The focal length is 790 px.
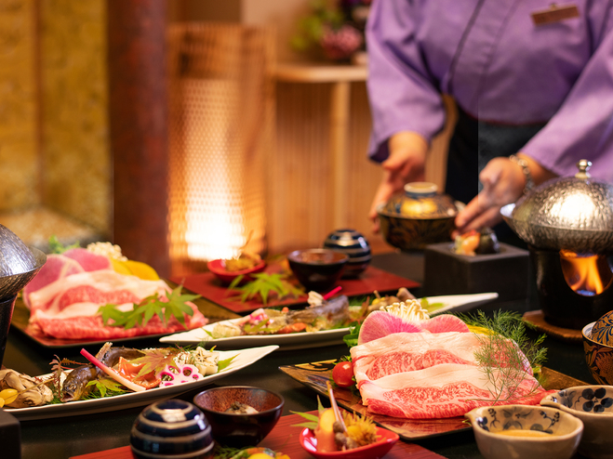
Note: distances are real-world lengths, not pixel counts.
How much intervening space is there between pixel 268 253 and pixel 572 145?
8.80ft

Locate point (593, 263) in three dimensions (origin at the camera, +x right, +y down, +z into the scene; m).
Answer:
(0.51, 0.06, 1.41)

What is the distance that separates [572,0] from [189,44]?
2222 millimetres

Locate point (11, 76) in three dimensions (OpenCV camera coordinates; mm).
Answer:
(-1552, -805, 4091)

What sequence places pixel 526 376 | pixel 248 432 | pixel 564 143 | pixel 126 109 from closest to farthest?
pixel 248 432 < pixel 526 376 < pixel 564 143 < pixel 126 109

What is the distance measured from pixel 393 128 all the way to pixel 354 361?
1.31 m

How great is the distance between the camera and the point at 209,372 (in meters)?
1.14

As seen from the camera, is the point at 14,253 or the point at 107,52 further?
the point at 107,52

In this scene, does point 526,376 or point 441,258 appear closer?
point 526,376

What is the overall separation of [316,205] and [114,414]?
3.87m

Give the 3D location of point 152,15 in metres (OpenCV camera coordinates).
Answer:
(-0.65, -0.91, 3.31)

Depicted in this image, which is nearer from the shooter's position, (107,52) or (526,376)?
(526,376)

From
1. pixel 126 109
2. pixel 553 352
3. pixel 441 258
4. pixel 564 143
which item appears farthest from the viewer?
pixel 126 109

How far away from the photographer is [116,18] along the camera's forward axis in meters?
3.30

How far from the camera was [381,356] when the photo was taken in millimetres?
1104

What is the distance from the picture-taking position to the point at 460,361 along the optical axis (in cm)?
109

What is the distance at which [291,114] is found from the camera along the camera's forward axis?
4543 mm

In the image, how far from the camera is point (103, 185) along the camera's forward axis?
13.0 feet

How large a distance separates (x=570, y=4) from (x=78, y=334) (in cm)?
150

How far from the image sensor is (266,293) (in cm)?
159

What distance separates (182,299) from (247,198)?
275 centimetres

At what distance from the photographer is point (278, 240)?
15.5ft

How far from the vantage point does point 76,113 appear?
397 centimetres
